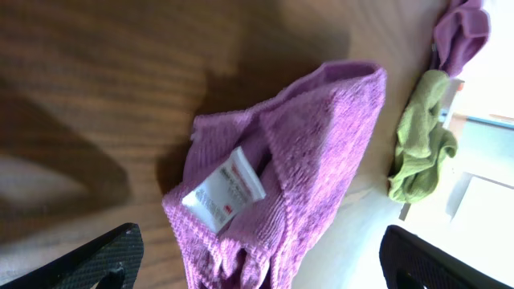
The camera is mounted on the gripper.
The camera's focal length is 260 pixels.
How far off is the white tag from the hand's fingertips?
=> Around 0.9 inches
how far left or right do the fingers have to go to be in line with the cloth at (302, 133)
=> Right by 0.8 inches
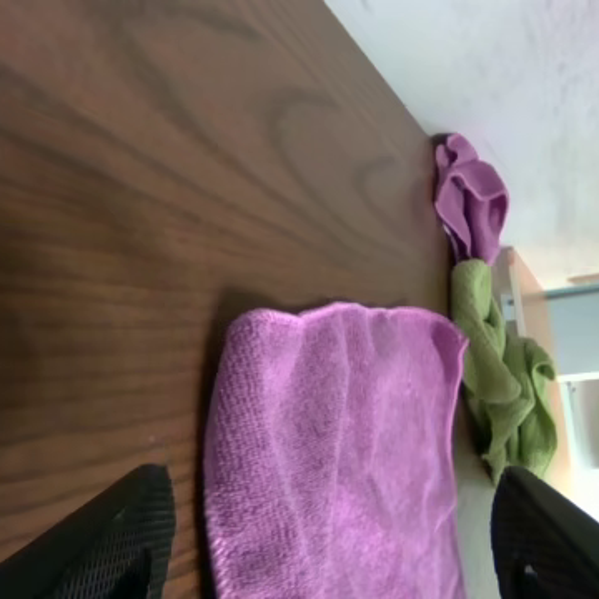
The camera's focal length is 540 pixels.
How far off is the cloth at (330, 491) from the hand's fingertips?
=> Around 4.6 inches
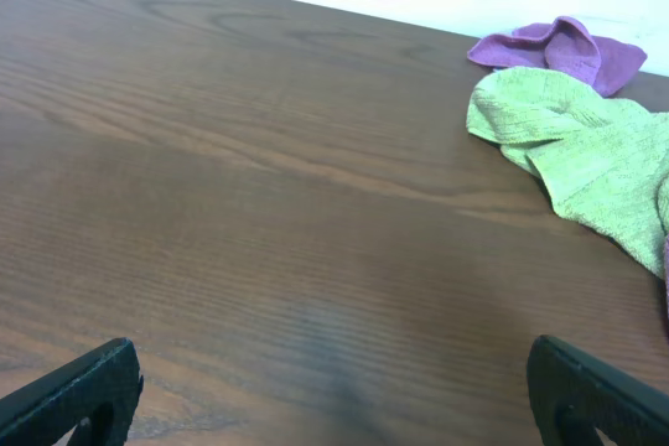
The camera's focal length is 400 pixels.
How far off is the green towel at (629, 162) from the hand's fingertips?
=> Around 13.2 inches
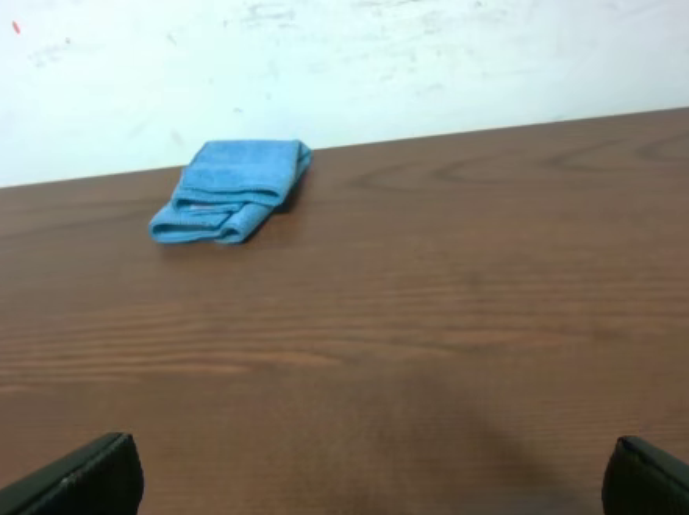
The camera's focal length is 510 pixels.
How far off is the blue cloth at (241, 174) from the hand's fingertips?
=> Around 17.2 inches
